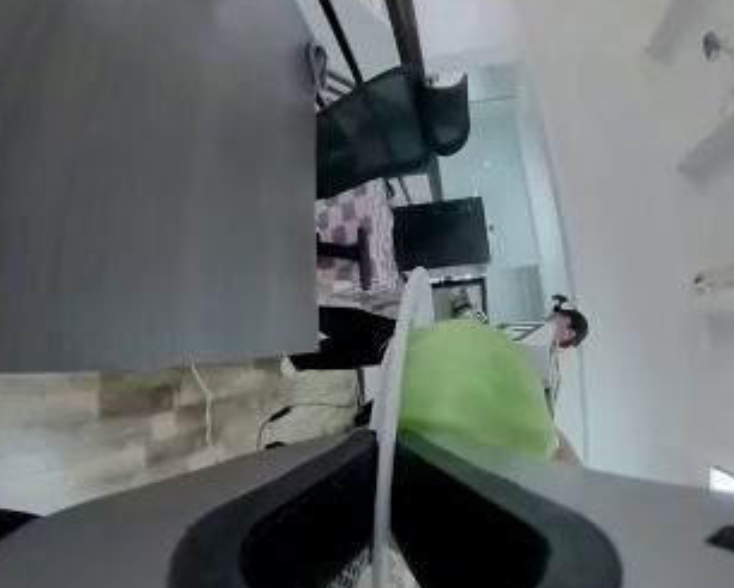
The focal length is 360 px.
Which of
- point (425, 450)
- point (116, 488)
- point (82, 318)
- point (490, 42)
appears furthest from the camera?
point (490, 42)

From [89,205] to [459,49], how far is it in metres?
4.258

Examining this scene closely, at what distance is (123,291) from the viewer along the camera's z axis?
0.269 metres

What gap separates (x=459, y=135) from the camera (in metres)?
1.050

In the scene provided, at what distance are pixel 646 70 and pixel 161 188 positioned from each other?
4.311m

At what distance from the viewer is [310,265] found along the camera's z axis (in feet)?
2.258

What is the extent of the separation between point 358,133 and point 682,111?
11.034 ft

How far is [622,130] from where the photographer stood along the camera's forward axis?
2.955 meters

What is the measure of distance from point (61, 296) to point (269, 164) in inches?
15.88

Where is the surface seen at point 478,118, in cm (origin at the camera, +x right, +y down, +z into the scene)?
(127.8, -200.6, 375.4)

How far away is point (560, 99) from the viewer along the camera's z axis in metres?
3.123

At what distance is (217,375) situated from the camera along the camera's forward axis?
1354mm

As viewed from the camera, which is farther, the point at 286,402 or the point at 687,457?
the point at 687,457

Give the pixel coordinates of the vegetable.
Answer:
(476,392)

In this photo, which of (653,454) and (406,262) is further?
(653,454)

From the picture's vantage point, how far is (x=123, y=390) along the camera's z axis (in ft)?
3.032

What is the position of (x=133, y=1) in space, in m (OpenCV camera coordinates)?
(-0.229, -0.273, 0.249)

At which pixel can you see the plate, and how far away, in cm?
(394, 363), 11.8 cm

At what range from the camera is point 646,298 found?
9.834ft
